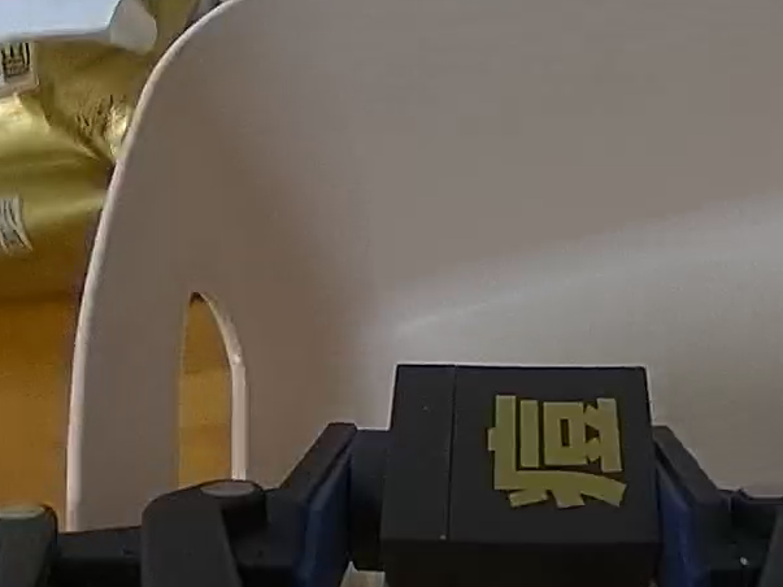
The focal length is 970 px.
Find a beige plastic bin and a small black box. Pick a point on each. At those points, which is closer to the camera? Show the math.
Beige plastic bin: at (762, 144), depth ≈ 27.1 cm
Small black box: at (517, 478), depth ≈ 13.0 cm
Compare the depths: 13.0 < 27.1
Answer: small black box
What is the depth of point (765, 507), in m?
0.11
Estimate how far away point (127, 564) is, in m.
0.09
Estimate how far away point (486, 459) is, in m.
0.13
